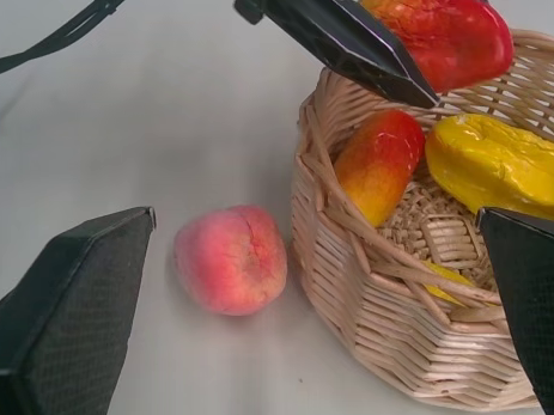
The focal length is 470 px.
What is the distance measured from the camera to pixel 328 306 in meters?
0.244

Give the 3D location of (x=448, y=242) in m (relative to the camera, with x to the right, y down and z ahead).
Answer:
(0.107, 0.022, 0.294)

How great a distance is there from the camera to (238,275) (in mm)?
236

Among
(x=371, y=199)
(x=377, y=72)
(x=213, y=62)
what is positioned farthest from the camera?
(x=213, y=62)

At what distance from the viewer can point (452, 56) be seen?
181 millimetres

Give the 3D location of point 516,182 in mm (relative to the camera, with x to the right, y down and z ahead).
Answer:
(140, -15, 270)

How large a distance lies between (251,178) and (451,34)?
18.9 centimetres

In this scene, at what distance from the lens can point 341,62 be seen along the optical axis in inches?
6.77

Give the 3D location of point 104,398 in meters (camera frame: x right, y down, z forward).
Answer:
(-0.028, 0.031, 0.079)

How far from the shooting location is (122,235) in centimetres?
8.7

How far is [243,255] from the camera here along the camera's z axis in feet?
0.779

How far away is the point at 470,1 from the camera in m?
0.174

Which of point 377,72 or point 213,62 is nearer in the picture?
point 377,72

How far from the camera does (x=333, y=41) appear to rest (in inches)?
6.55

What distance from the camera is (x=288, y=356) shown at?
0.859 ft

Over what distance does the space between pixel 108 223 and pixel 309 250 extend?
0.535 feet

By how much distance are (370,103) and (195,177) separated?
0.440 feet

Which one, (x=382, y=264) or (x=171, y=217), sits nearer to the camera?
(x=382, y=264)

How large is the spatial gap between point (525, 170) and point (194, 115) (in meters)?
0.244

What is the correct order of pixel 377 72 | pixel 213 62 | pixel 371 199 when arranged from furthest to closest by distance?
pixel 213 62 → pixel 371 199 → pixel 377 72

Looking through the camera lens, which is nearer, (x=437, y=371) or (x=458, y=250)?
(x=437, y=371)

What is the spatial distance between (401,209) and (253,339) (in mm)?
124

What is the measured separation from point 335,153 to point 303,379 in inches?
5.07
